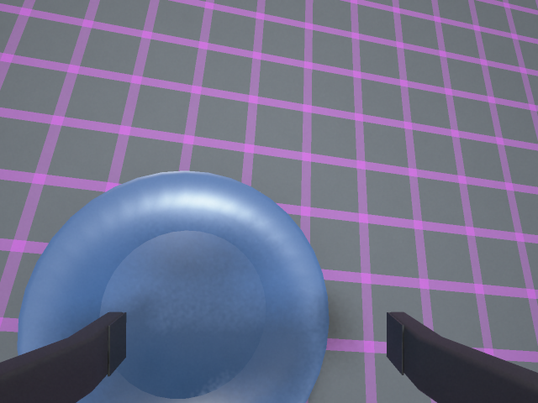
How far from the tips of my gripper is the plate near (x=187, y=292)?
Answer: 105mm
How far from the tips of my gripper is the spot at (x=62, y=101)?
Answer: 238mm
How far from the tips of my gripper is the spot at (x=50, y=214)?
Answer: 178mm
